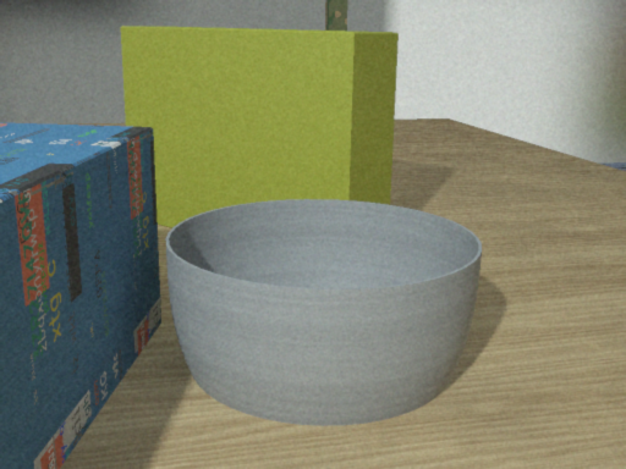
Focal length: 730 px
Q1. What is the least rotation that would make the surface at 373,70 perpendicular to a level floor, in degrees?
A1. roughly 0°

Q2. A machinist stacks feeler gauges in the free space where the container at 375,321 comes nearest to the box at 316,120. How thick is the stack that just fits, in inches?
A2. roughly 1.8 inches

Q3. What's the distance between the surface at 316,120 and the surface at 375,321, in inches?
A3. roughly 6.7 inches

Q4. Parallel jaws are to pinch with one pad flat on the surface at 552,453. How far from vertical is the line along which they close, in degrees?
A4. roughly 0°

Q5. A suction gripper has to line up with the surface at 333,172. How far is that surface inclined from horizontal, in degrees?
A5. roughly 90°

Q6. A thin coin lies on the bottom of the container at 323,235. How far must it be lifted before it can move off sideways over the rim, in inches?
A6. roughly 1.7 inches

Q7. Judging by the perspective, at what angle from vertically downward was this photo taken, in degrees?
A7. roughly 74°

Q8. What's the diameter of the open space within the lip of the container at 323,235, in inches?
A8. roughly 4.3 inches

